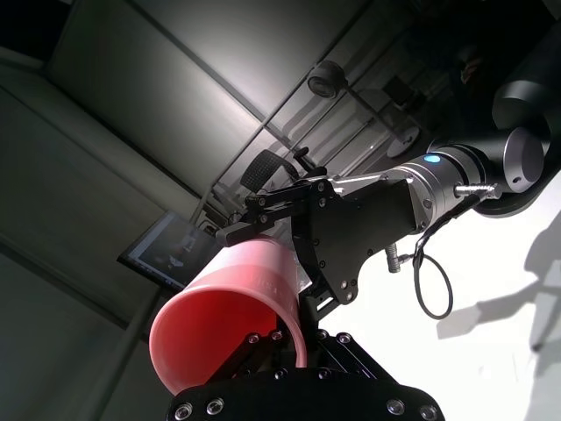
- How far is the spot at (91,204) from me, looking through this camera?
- 1.85 metres
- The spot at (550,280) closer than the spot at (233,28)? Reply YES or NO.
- YES
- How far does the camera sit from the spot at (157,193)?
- 2.72 metres
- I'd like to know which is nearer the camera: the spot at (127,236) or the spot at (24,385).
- The spot at (24,385)
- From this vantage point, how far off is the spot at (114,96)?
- 3.11 metres
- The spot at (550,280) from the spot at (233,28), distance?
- 3.06 metres
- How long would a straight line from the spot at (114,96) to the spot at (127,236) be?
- 1.85 metres
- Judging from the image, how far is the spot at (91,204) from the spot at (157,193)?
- 0.87 metres
